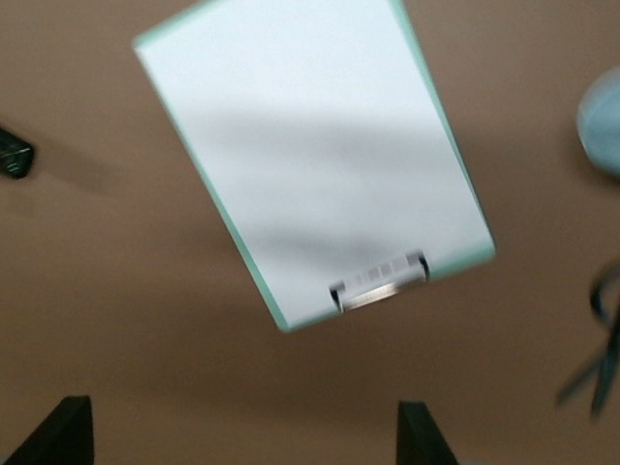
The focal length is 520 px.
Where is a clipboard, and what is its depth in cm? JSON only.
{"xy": [294, 82], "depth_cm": 45.4}
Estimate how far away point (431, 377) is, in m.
0.52
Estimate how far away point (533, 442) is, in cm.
53.3
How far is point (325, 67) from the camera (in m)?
0.45
